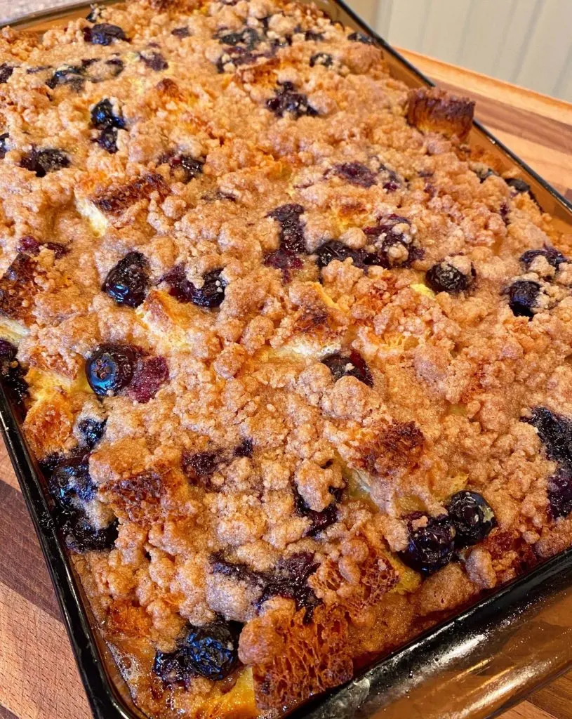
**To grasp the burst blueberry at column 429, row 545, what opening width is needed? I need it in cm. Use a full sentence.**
For the burst blueberry at column 429, row 545, the width is 1.8 cm.

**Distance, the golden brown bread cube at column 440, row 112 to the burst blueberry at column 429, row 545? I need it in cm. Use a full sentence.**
From the golden brown bread cube at column 440, row 112 to the burst blueberry at column 429, row 545 it is 18.9 cm.

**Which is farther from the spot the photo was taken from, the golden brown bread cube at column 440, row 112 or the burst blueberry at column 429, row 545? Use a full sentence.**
Of the golden brown bread cube at column 440, row 112 and the burst blueberry at column 429, row 545, the one sitting further away is the golden brown bread cube.

